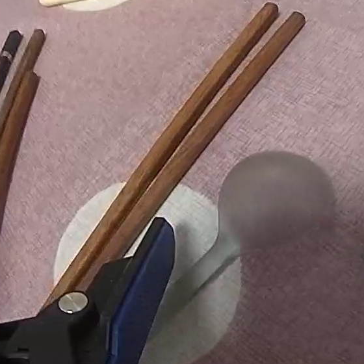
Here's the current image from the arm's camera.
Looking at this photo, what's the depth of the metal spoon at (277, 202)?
5.3 in.
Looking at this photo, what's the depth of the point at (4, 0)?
10.1 in.
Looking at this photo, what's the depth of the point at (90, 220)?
5.9 in.
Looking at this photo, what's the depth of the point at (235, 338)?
4.6 in.
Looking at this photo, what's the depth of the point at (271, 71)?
6.4 in.
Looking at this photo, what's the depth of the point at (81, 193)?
6.2 in.
